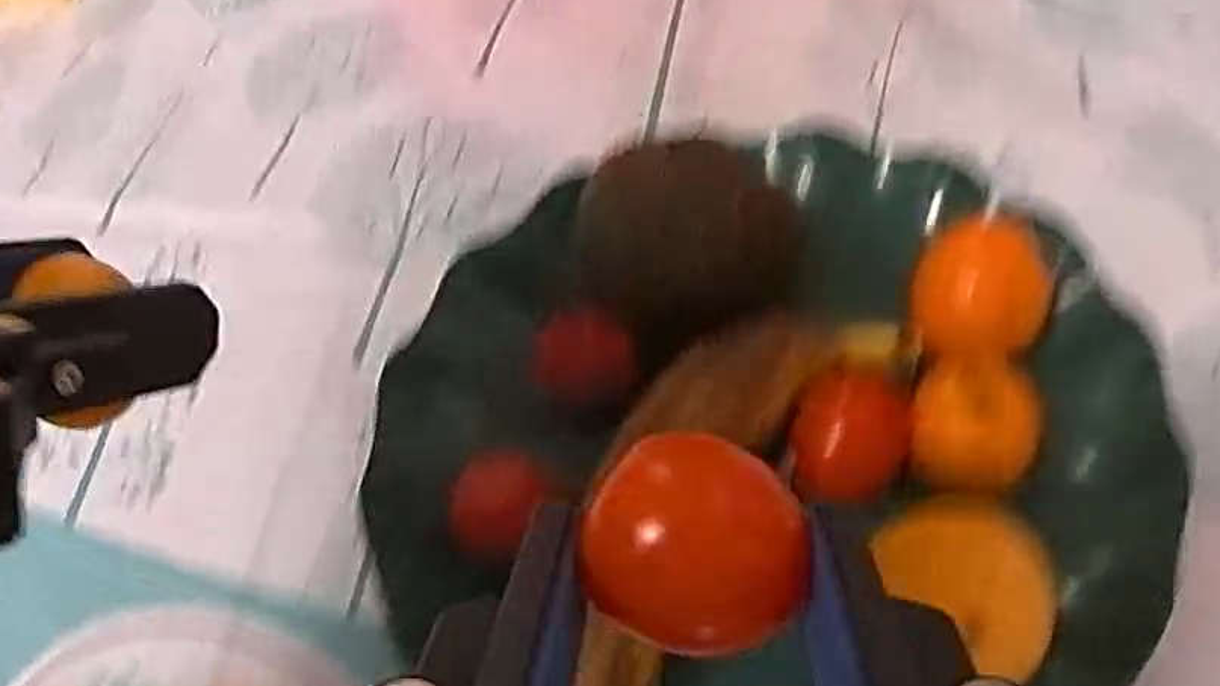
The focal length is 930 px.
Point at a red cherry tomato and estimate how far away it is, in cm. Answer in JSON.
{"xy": [693, 544], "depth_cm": 10.4}
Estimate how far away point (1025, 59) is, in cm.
38.4
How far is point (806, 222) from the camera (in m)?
0.317
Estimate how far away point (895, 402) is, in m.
0.251
